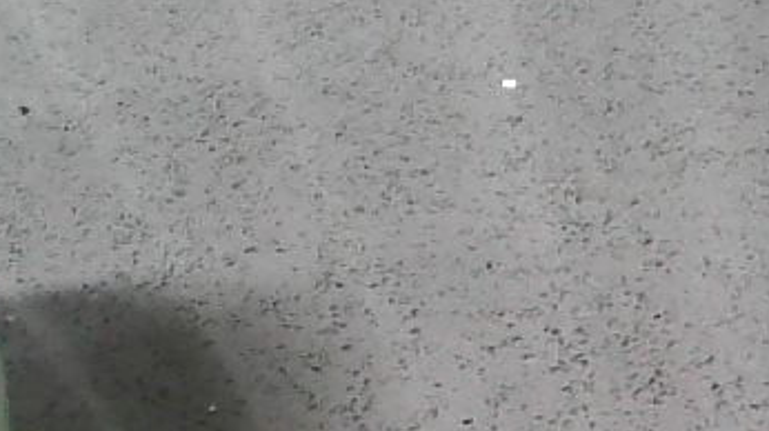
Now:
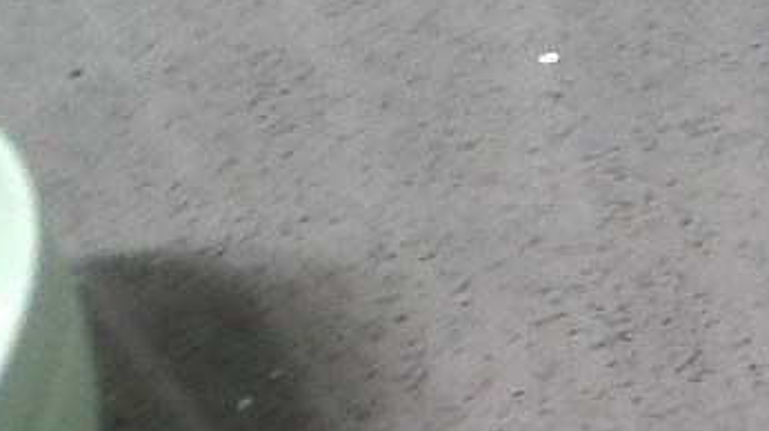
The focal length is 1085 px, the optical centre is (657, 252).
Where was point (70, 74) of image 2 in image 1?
[18, 111]
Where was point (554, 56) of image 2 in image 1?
[515, 82]
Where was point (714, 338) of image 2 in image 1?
[676, 358]
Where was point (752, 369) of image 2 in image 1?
[714, 389]
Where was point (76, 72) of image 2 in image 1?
[25, 108]
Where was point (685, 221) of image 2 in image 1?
[647, 240]
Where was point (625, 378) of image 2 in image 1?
[581, 402]
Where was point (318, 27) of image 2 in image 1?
[275, 59]
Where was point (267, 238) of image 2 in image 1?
[212, 268]
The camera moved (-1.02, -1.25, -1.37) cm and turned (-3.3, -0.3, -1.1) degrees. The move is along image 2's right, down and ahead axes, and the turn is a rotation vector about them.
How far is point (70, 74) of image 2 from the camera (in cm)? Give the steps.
In image 1: (18, 111)
Lens distortion: too large to triangulate
Depth by eye ≈ 42.6 cm
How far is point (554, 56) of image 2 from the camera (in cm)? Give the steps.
In image 1: (515, 82)
Lens distortion: small
Corrected for the turn = (515, 82) rotated by (3.3, 0.3, 1.1) degrees = (523, 15)
Shift in y = 15 - 56 = -41 px
Pixels from centre = 15 - 252 = -237 px
Depth = (focal length · move down - pixels from centre · move ahead) / shift = (1085 · (-1.25) - (-237) · (-1.37)) / (-41) = (-1356.25 - 324.69) / (-41) = -1680.94 / (-41) = 41.0 cm
